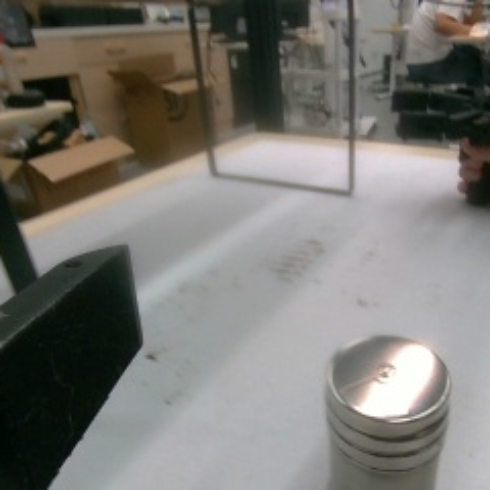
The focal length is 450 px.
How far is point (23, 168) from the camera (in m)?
2.036
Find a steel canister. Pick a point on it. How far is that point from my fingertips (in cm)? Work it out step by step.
Where the fingertips would meet: at (347, 275), depth ≈ 11.4 cm
Steel canister: at (388, 374), depth ≈ 15.0 cm
Ahead = object depth - fingertip depth = 15.0 - 11.4 = 3.6 cm
Right of the fingertips ≈ 1.7 cm
Down from the fingertips ≈ 3.6 cm
Distance = √(ahead² + right² + down²) = √(3.6² + 1.7² + 3.6²) = 5.4 cm
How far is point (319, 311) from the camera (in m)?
0.311
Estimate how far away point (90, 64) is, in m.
2.542
